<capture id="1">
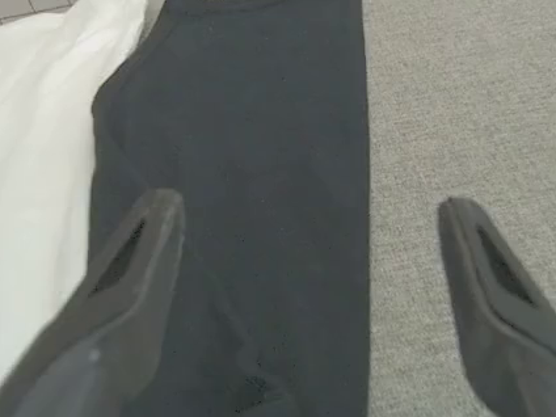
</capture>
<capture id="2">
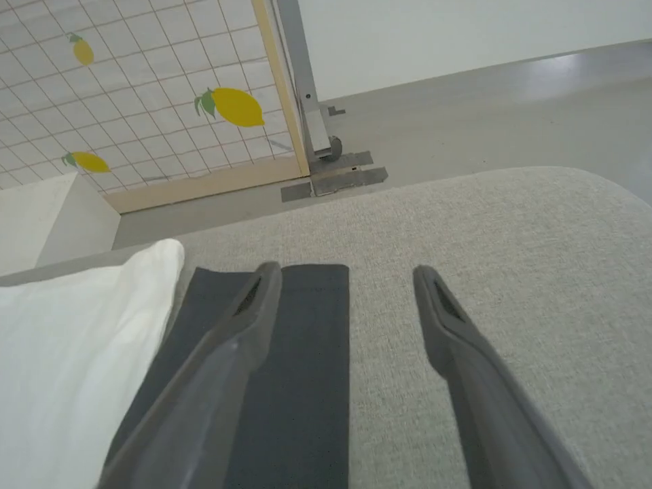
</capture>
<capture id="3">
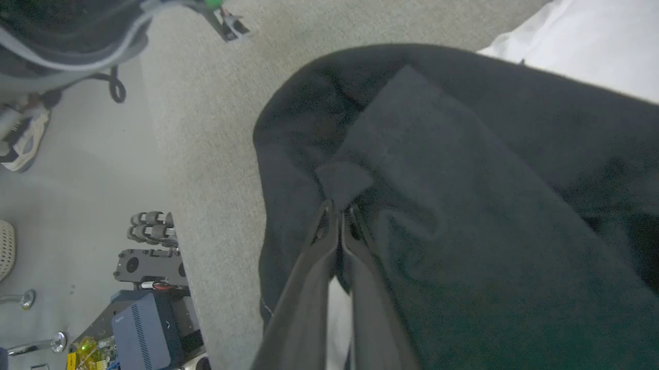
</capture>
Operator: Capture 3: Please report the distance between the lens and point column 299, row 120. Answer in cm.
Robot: 16.5 centimeters
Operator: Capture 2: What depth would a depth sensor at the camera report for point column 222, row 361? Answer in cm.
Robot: 7.4 centimeters
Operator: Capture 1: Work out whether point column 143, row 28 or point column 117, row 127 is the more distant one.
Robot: point column 143, row 28
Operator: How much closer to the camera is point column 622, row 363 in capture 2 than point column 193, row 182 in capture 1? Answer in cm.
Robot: 6.7 centimeters
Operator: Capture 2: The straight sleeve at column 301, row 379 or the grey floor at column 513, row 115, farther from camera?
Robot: the grey floor
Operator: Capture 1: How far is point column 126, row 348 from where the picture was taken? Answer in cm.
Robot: 8.3 centimeters
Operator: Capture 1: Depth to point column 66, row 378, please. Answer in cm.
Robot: 7.5 centimeters
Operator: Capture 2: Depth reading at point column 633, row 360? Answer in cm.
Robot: 15.6 centimeters
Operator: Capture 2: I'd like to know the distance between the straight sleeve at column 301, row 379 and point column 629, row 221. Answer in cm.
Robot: 24.0 centimeters
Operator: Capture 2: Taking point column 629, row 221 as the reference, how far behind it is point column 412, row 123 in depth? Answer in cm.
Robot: 66.0 centimeters
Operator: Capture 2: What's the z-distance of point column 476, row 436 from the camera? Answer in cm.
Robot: 6.3 centimeters
